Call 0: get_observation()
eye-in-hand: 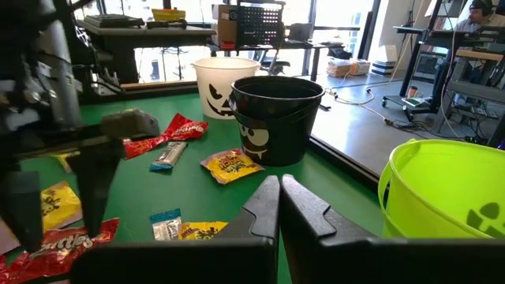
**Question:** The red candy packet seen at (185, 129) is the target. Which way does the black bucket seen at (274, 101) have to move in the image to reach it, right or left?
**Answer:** Left

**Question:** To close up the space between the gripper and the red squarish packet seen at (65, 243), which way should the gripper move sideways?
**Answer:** Left

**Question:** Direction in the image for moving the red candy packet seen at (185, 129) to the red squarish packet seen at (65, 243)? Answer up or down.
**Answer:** Down

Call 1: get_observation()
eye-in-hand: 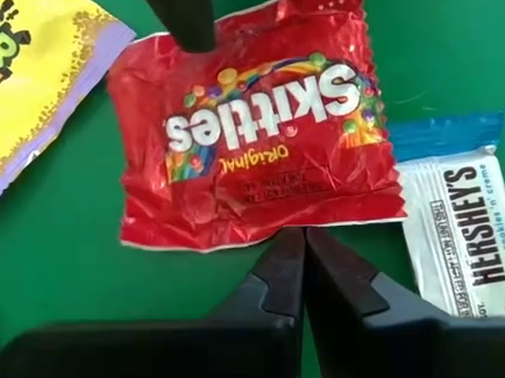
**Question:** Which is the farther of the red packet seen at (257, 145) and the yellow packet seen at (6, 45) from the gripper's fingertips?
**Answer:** The yellow packet

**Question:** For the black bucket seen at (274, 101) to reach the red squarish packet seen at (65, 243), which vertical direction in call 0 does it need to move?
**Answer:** Down

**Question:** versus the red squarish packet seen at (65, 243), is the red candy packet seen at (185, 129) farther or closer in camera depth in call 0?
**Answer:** Farther

